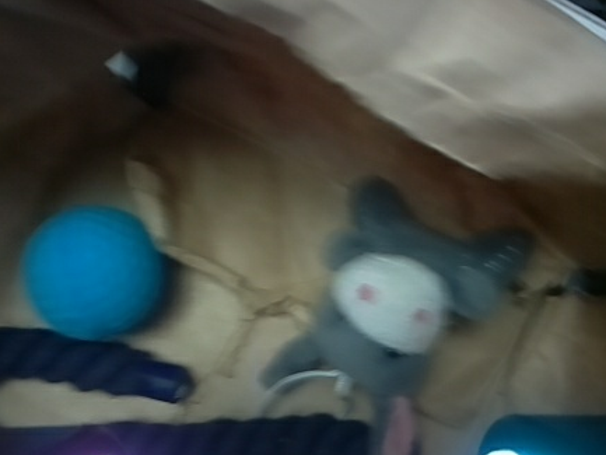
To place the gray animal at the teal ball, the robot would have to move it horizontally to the left in the image.
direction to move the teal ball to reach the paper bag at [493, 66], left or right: right
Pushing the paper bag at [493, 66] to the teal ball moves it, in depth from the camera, farther
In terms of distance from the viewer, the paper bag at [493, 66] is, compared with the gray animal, closer.
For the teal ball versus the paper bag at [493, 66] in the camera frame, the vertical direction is down.
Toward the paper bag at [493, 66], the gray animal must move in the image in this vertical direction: up.
